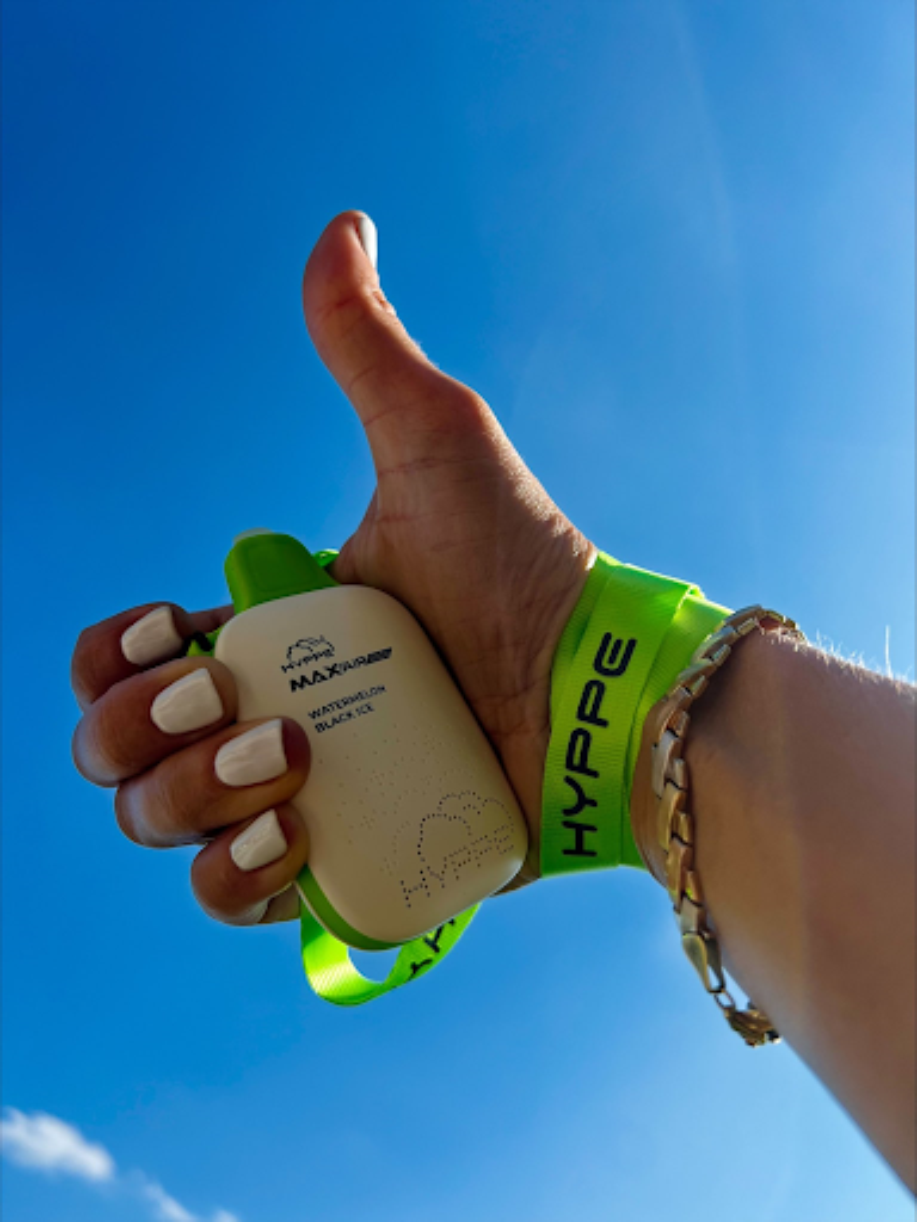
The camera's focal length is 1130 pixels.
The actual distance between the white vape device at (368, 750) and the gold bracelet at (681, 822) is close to 64 millimetres.
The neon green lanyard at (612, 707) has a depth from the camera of 226 millimetres.
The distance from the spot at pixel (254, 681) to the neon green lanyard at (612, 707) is 73 millimetres.
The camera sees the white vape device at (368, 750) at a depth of 227 millimetres.
